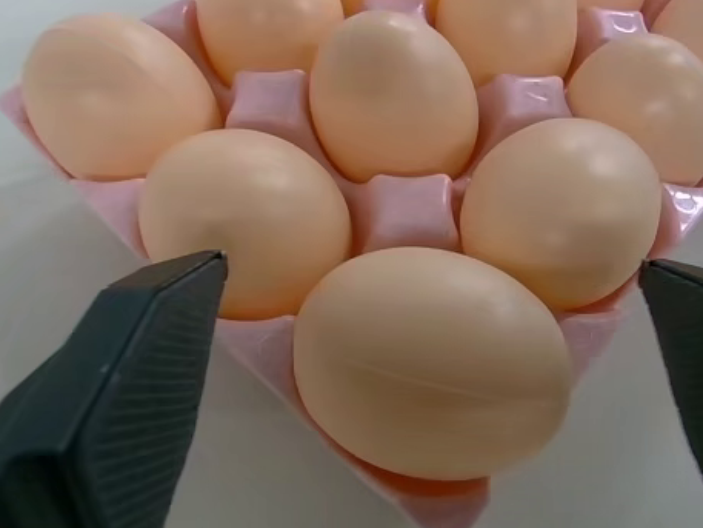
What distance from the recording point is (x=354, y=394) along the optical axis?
91 mm

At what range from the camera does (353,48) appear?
11.9 centimetres

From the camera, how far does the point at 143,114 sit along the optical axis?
0.128 m

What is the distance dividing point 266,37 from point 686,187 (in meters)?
0.103

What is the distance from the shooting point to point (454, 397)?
8.6 centimetres

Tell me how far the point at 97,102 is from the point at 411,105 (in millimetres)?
64

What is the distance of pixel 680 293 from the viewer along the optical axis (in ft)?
0.279

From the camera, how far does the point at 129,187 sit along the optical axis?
0.129 m

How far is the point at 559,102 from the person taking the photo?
13.3cm

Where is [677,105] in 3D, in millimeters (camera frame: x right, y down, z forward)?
(70, -34, 125)

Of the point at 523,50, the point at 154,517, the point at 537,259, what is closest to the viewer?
the point at 154,517

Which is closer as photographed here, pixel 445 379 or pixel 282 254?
pixel 445 379

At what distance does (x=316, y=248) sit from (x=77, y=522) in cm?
6.1

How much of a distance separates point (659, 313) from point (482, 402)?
0.103 ft

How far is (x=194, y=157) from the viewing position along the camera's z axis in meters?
0.112

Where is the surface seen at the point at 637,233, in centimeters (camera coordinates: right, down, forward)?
(5.1, -0.5, 10.5)

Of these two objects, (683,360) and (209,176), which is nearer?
(683,360)

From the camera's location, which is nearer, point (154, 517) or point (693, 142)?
point (154, 517)

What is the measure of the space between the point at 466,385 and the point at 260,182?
0.166 feet

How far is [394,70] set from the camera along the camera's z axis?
0.117m

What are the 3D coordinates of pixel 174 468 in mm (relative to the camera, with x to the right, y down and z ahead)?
(-22, 26, 80)

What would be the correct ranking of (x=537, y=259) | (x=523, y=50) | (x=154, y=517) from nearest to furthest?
(x=154, y=517) → (x=537, y=259) → (x=523, y=50)
